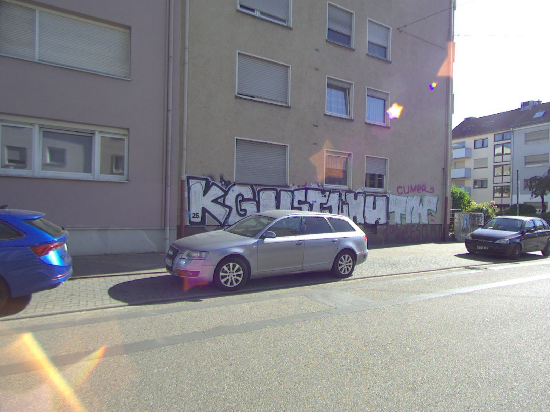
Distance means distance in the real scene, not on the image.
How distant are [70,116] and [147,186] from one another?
2534mm

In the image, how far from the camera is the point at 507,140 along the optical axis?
44.2 metres

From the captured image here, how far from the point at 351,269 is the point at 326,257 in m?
1.34

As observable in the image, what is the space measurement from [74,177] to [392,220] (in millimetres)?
12131

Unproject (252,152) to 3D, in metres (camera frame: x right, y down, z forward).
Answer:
(-0.78, -1.76, 11.60)

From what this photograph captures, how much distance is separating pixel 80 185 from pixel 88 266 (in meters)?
2.48

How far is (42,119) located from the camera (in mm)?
8711

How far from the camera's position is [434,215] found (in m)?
16.4

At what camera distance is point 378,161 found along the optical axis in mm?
14614

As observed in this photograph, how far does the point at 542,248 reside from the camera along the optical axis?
12798mm

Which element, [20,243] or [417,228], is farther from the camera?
[417,228]

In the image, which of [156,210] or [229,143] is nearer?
[156,210]

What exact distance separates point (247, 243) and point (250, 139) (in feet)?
18.8

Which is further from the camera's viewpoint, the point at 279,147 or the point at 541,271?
the point at 279,147

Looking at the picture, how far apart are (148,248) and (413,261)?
7.77 metres

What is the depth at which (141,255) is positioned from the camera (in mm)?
9136

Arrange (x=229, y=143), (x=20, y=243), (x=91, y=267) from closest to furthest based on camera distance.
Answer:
(x=20, y=243) → (x=91, y=267) → (x=229, y=143)

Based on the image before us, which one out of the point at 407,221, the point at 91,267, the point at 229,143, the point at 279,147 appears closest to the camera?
the point at 91,267

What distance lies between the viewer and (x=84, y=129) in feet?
30.3

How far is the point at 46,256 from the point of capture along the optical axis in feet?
16.6

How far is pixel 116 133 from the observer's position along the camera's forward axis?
961 cm

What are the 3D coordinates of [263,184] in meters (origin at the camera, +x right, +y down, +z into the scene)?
(-0.39, -0.72, 11.75)

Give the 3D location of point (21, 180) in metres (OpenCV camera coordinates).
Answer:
(-6.22, -0.59, 8.38)
